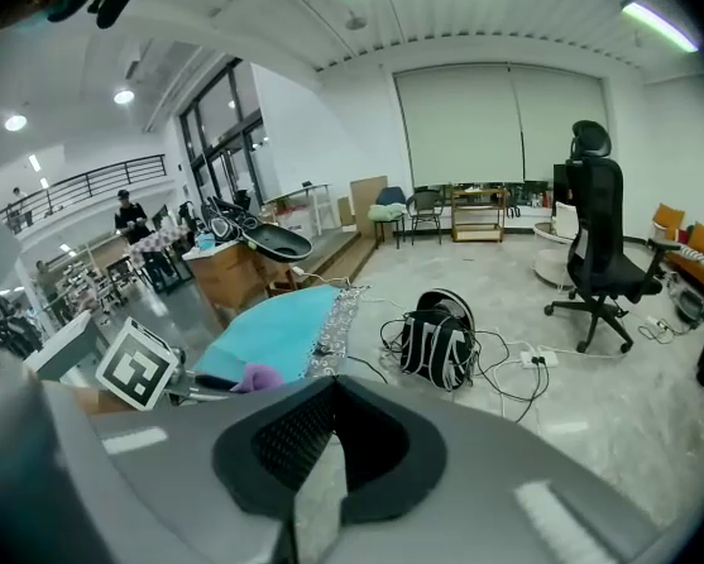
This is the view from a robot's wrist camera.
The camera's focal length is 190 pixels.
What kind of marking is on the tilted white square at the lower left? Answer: A black square code marker
How far away from the viewer does pixel (480, 258) sit? Answer: 1.93 m
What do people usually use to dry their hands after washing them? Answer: A towel
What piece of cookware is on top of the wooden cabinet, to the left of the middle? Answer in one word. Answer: Pan
Who is nearer to the camera, pixel (382, 311) or pixel (487, 151)? Answer: Pixel (382, 311)
the depth at the spot @ (273, 326)? Answer: 0.41 m
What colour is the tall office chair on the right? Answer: Black
Distance of pixel (400, 165) from the lens? Answer: 2.59 m
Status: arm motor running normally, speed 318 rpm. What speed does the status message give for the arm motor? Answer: 318 rpm
